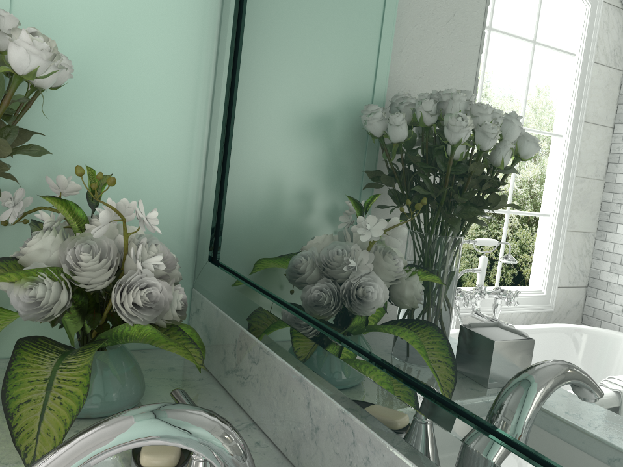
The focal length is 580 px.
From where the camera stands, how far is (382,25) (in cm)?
71

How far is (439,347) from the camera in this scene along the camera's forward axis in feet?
1.99

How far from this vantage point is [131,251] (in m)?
0.87

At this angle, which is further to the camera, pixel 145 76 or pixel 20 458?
pixel 145 76

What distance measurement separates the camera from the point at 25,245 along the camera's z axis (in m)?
0.90

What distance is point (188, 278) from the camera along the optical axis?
1254 millimetres

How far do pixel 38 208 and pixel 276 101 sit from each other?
45 cm

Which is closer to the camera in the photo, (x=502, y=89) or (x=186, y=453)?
(x=502, y=89)

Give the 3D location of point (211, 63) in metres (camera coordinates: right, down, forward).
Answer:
(-0.21, -0.36, 1.20)

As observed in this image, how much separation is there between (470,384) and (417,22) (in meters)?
0.40

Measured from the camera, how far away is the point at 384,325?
2.26 ft

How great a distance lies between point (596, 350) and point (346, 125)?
1.44 feet

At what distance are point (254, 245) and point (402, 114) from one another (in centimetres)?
43

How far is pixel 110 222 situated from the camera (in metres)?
0.93

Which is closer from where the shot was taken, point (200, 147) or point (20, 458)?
point (20, 458)

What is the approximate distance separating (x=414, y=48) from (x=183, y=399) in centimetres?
52

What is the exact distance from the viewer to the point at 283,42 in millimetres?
955

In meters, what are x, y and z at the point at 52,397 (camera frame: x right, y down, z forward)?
(-0.34, 0.22, 0.78)

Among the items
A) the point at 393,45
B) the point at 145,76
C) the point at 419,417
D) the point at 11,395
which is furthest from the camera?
the point at 145,76

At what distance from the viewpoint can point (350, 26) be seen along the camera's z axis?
777 millimetres

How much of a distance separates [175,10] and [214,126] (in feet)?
0.79

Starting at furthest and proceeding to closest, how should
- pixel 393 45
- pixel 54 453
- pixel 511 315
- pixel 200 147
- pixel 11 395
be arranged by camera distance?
pixel 200 147, pixel 11 395, pixel 393 45, pixel 511 315, pixel 54 453

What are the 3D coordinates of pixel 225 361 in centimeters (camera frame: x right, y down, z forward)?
(-16, 24, 108)
